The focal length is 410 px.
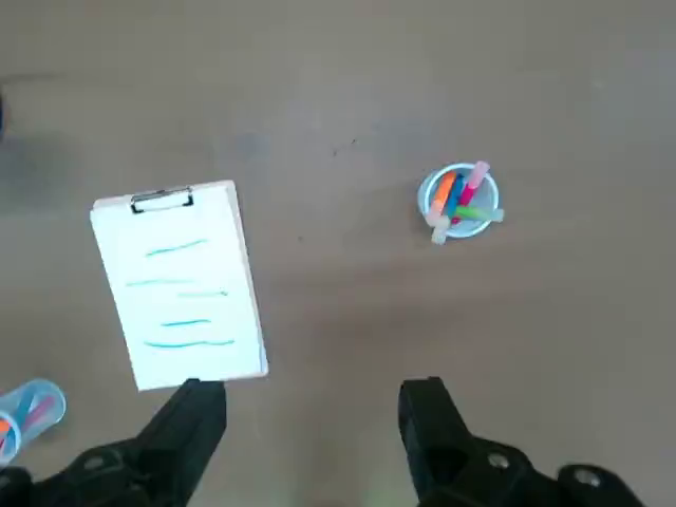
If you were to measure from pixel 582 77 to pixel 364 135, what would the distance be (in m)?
0.31

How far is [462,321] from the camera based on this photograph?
624 millimetres

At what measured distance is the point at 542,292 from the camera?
2.002 feet

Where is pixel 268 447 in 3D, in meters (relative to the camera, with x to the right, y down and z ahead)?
(-0.120, 0.315, 0.675)

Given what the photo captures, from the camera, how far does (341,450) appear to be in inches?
26.38

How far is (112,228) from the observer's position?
0.62 meters

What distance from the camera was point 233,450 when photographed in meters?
0.68

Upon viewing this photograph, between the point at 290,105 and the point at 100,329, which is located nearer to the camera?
the point at 290,105

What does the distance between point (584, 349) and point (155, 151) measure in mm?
712

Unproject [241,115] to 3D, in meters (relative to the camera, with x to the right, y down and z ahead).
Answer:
(-0.143, -0.204, 0.584)

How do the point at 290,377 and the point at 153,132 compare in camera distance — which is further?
the point at 290,377

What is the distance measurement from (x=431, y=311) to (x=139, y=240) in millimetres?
457

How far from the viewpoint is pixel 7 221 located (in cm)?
62.6

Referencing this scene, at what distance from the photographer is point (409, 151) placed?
0.58 m

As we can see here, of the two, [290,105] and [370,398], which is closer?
[290,105]

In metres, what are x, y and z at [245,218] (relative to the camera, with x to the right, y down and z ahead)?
(-0.143, -0.059, 0.609)

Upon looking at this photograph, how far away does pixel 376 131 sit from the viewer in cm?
57.9

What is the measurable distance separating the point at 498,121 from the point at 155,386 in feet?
2.18

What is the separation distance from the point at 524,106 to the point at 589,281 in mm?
275

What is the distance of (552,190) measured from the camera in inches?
22.98

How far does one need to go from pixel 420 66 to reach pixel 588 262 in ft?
1.23
